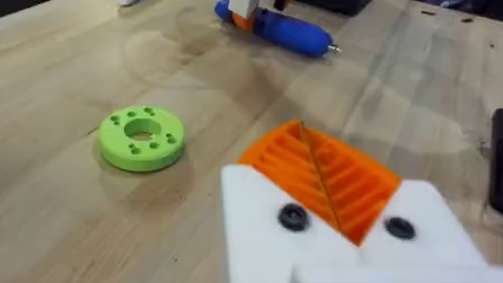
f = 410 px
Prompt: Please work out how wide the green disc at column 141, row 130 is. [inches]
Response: 3.2 in wide.

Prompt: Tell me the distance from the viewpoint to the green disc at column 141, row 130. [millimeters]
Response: Somewhere near 439 mm.

